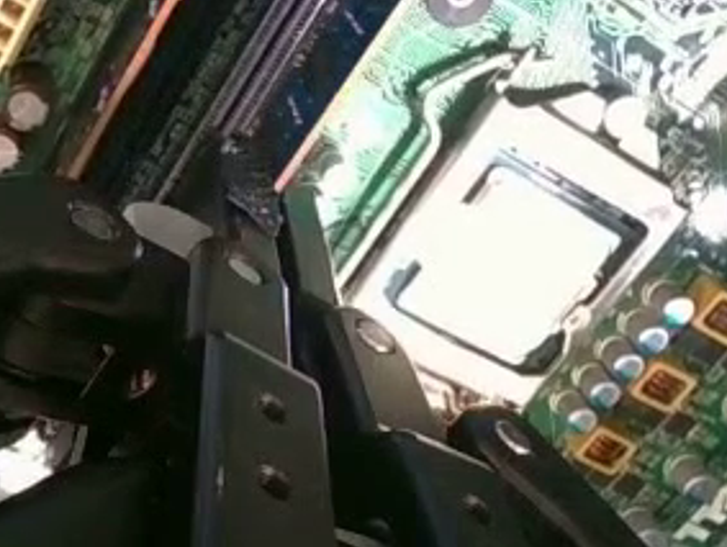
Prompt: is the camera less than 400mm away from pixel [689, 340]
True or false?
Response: true

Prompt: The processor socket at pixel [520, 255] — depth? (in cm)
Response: ~20cm

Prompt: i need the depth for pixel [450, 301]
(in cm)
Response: ~20cm

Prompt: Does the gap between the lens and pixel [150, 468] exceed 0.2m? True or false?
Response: false

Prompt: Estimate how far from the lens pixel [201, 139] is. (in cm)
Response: ~17cm

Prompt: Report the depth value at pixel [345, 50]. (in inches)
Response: ~7in

